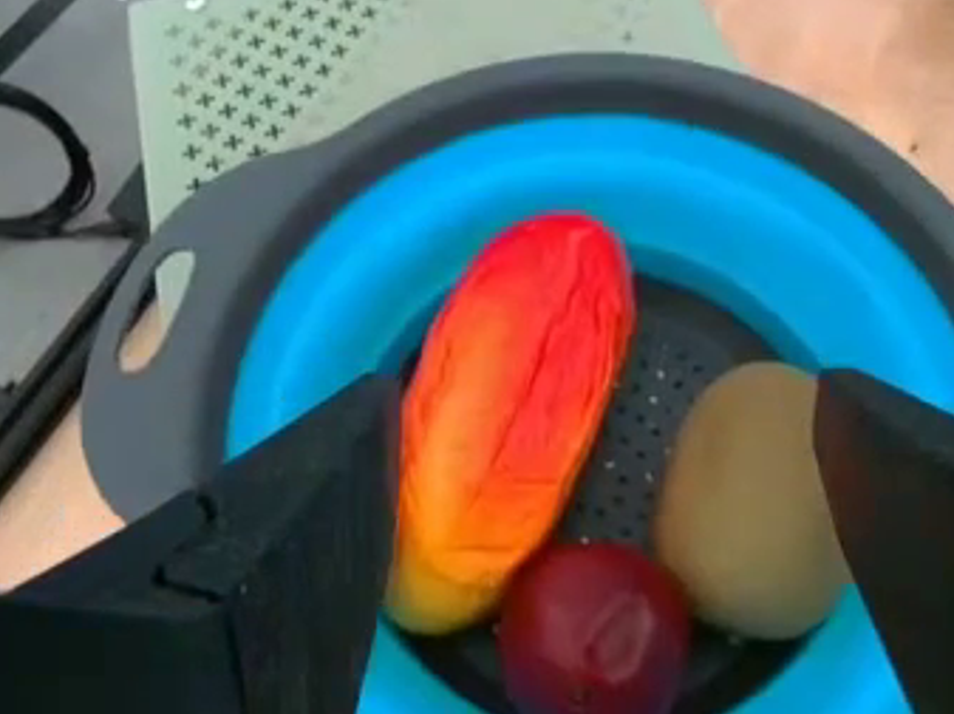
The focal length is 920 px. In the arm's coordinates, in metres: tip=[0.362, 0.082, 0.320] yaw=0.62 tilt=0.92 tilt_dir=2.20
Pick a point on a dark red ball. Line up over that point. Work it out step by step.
Dark red ball: pixel (593, 627)
Where the gripper would land: (572, 611)
Error right in the image: about 0.004 m
Error up in the image: about -0.004 m
Image right, in the arm's axes = (cos(yaw), sin(yaw)) = (cos(0.62), sin(0.62)) = (0.814, 0.581)
Image up, in the arm's axes = (-sin(yaw), cos(yaw)) = (-0.581, 0.814)
Move = error right * image right + error up * image up = 0.004 * (0.814, 0.581) + (-0.004) * (-0.581, 0.814) = (0.006, -0.001) m
Target = tip + move = (0.362, 0.082) + (0.006, -0.001) = (0.368, 0.081) m
Length of the move = sqrt(0.006^2 + (-0.001)^2) = 0.006 m
Already lined up (within 0.02 m)? 0.006 < 0.02, so yes
